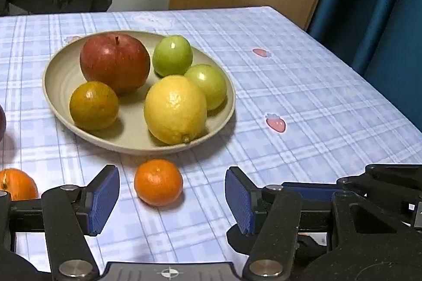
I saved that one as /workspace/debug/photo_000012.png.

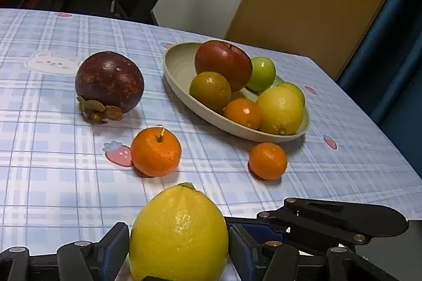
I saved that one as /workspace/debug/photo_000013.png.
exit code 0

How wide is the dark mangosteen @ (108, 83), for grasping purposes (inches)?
Approx. 2 in
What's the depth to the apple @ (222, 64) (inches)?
Approx. 12 in
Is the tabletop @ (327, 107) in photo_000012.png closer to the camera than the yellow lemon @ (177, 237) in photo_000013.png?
No
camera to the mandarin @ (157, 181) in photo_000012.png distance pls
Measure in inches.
Approx. 9 in
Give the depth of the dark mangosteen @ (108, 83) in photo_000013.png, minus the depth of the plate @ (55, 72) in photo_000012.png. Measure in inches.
-4 in
